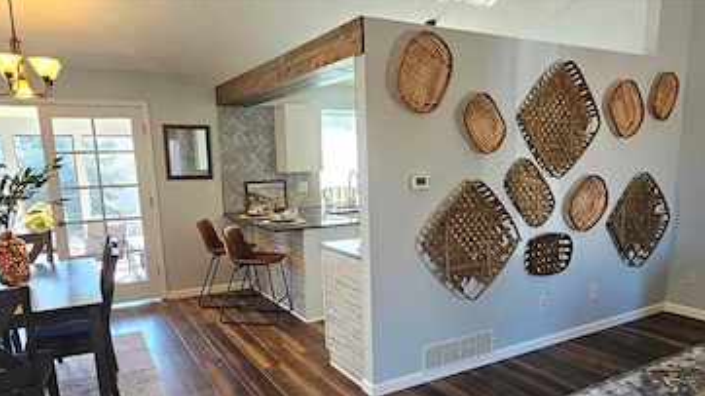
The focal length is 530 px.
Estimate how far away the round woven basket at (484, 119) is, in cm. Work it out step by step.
Endpoints: (484, 92), (484, 154)
Real span ~ 37.9 cm
Apparent span = 154 - 92 = 62 px
Depth = focal length * real span / apparent span = 530 * 37.9 / 62 = 324.0 cm
